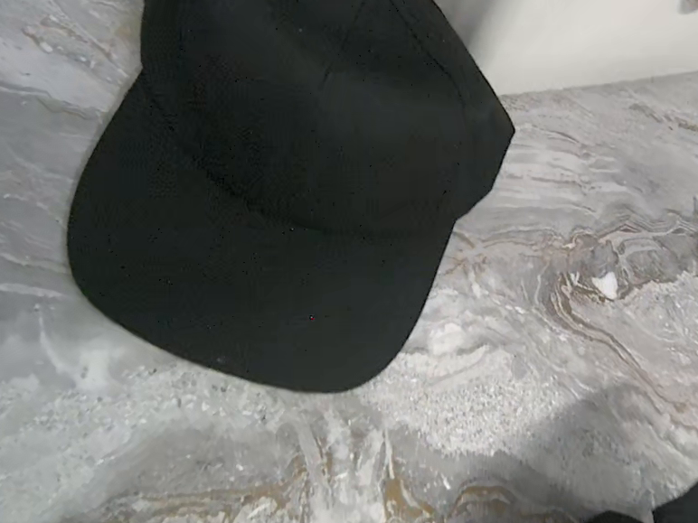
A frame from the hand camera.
**Question:** From this vantage point, how far off is the spot at pixel (492, 355), in m?
**Answer:** 0.35 m

**Question:** Compute the depth of the spot at pixel (183, 168) in camera coordinates. In m, please.
**Answer:** 0.33 m

**Question:** how far away is the spot at pixel (672, 334) from the camera in this shot
In m, please.
**Answer:** 0.39 m

**Question:** i need the depth for the spot at pixel (275, 336)
In m, please.
**Answer:** 0.31 m

**Question:** How much distance separates the camera from the spot at pixel (173, 72), in m?
**Answer:** 0.33 m

**Question:** i need the depth for the spot at pixel (393, 395)
In m, please.
**Answer:** 0.33 m

